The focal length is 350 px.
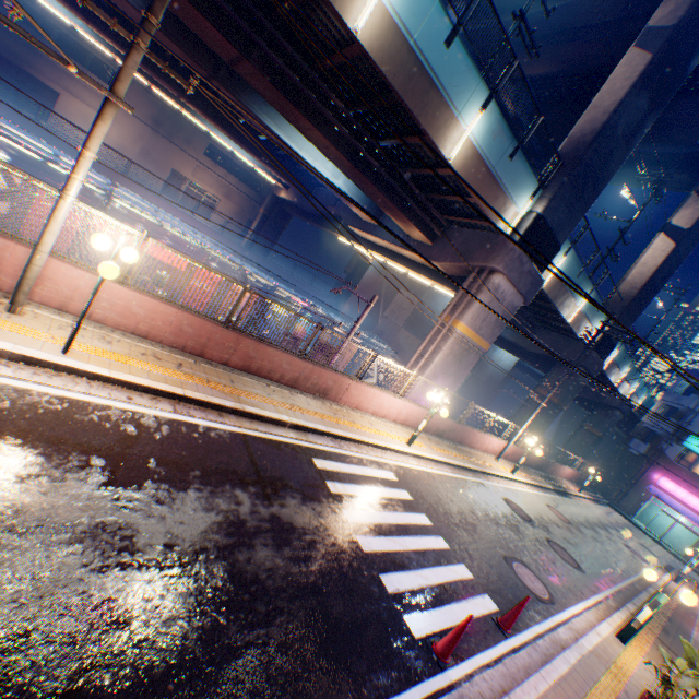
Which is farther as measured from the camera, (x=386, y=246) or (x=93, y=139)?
(x=386, y=246)

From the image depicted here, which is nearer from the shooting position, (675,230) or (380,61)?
(380,61)

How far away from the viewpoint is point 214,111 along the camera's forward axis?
81.6 feet

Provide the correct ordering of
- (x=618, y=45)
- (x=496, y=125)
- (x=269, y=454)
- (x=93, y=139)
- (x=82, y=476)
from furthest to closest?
(x=618, y=45) → (x=496, y=125) → (x=269, y=454) → (x=93, y=139) → (x=82, y=476)

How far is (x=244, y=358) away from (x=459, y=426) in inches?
466

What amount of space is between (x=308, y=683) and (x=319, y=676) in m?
0.18

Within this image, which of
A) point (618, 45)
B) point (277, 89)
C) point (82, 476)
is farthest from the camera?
point (618, 45)

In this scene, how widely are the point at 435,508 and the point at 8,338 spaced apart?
10.3 metres

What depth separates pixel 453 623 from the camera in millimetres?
6301

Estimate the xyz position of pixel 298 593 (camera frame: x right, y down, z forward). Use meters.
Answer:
(-0.72, 3.45, 4.94)

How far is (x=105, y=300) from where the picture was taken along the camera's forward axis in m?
7.49

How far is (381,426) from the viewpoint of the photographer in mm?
13141

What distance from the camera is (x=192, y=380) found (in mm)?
7934

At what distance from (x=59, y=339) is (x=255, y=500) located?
15.2 feet

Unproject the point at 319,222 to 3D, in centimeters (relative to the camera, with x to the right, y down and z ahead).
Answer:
(-269, -1139, 3130)

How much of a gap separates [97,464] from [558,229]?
19119mm

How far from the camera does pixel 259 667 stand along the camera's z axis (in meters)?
3.83

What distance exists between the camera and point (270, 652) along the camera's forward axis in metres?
4.04

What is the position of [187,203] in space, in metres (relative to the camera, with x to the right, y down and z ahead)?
(-21.80, -19.59, 46.97)

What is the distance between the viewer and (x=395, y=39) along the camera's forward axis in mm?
9977

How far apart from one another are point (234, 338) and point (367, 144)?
34.0 feet

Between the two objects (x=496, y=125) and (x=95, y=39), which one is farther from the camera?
(x=95, y=39)

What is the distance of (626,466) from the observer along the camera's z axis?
3562cm
